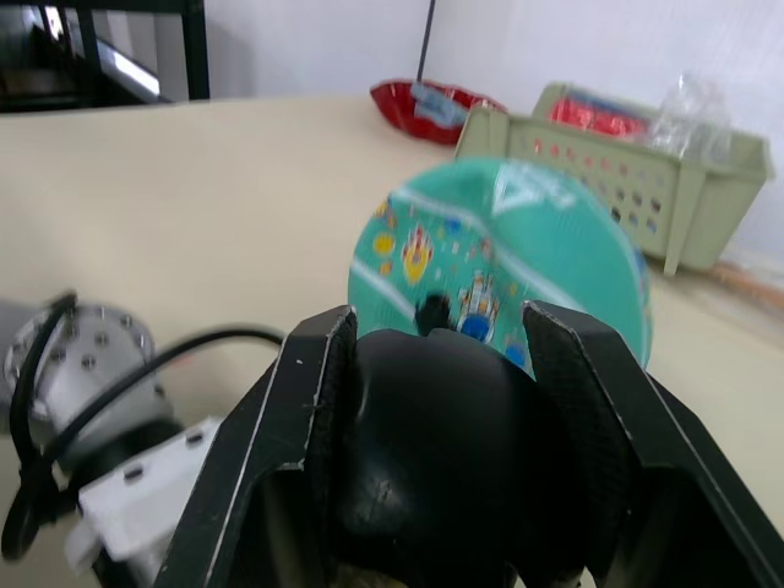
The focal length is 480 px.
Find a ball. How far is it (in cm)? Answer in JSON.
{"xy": [502, 262], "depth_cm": 23.9}
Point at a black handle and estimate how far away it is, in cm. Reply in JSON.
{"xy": [429, 455], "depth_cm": 6.4}
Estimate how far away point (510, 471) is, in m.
0.07
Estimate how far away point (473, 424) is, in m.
0.07
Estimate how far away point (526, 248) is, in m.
0.23
